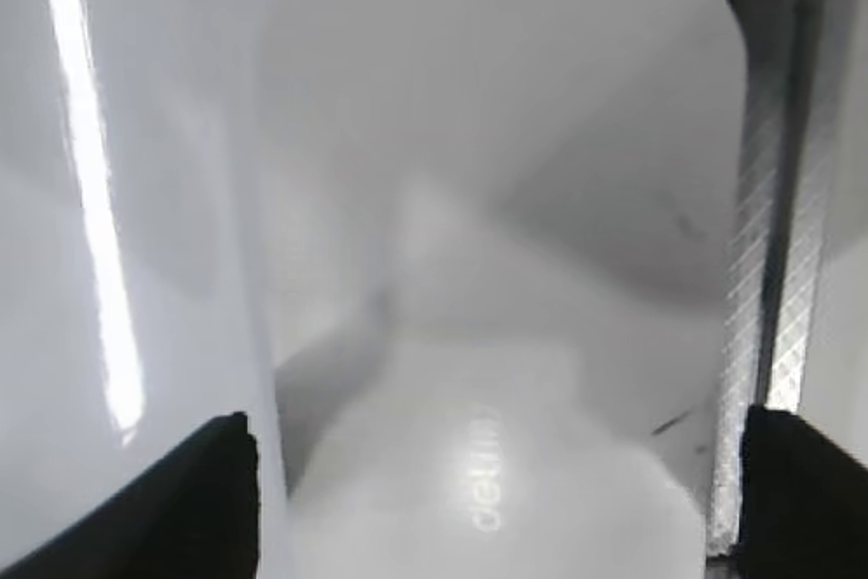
finger-to-white eraser gap ... 2.2 cm
finger-to-grey frame strip gap ... 5.1 cm
